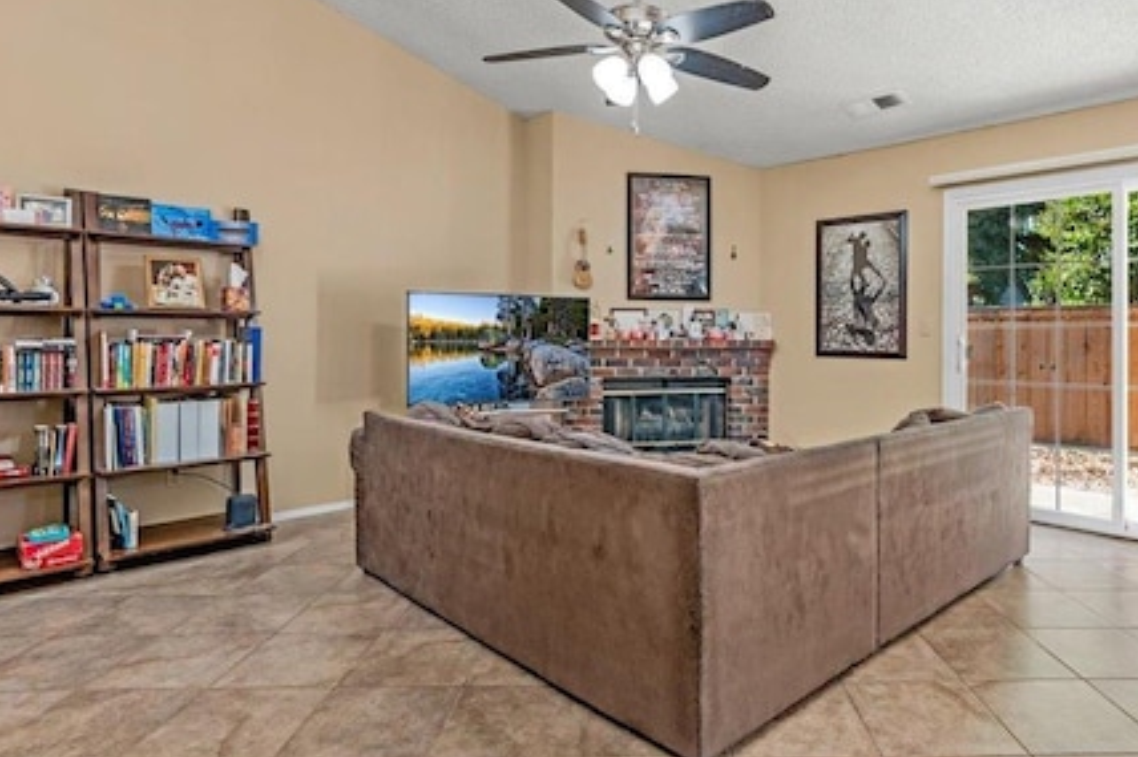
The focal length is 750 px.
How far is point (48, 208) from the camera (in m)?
3.480
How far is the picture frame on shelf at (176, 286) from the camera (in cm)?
395.5
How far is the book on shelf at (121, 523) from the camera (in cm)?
369.1
